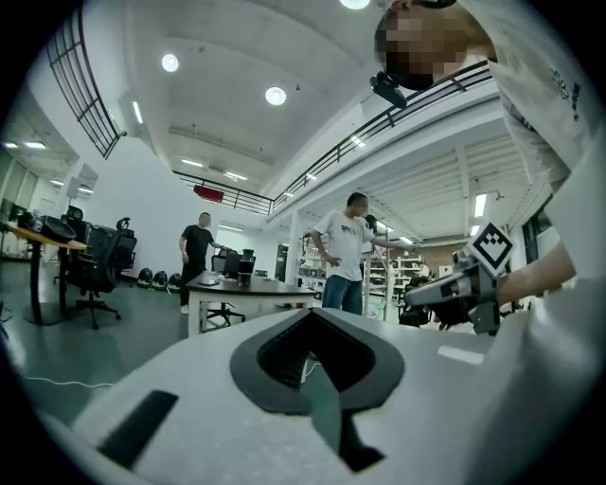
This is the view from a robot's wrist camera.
**Question:** camera to the point at (178,183) distance pls
Measure in cm. Number only.
**Answer:** 255

**Question:** camera to the point at (240,260) distance pls
Measure in cm. Number only.
**Answer:** 85

**Question:** camera to the point at (202,218) distance pls
Measure in cm. Number only.
**Answer:** 190

**Question:** camera to the point at (331,180) distance pls
Measure in cm. Number only.
**Answer:** 246

**Question:** camera to the point at (232,129) distance pls
Measure in cm. Number only.
**Answer:** 398

**Question:** camera to the point at (382,188) distance pls
Measure in cm. Number only.
**Answer:** 251

**Question:** If I'm looking through this camera, how far away is the point at (371,224) (cm)? Number only.
**Answer:** 168

